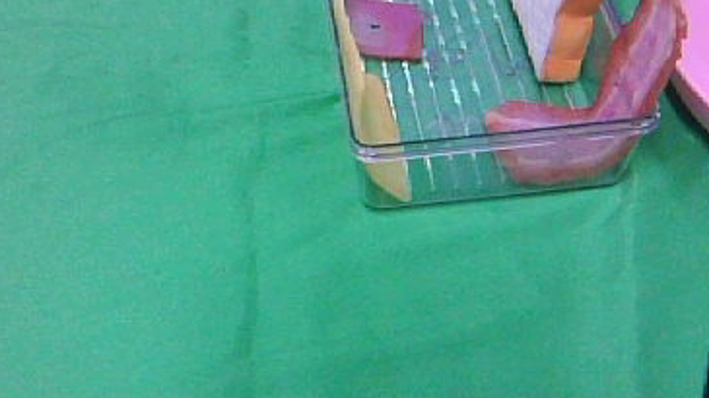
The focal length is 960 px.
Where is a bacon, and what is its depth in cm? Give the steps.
Position in the image: (643, 55)
Opposite edges: (509, 173), (684, 32)
Apparent size = √((684 - 509)² + (173 - 32)²) = 225 px
Real size ≈ 9.6 cm
Distance from the camera = focal length × real size / apparent size = 960 × 9.6 / 225 = 41.0 cm
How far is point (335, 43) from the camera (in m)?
0.43
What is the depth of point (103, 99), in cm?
49.8
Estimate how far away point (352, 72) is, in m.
0.43
